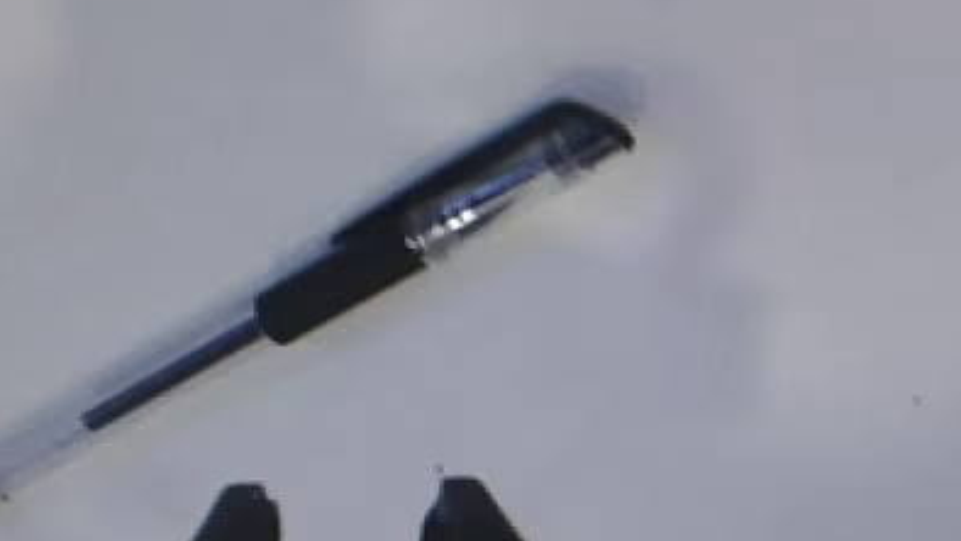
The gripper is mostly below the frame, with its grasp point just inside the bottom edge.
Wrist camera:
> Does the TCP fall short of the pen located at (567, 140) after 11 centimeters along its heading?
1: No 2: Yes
1
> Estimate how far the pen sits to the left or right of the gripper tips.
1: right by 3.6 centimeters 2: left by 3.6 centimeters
1
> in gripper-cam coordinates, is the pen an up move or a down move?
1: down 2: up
2
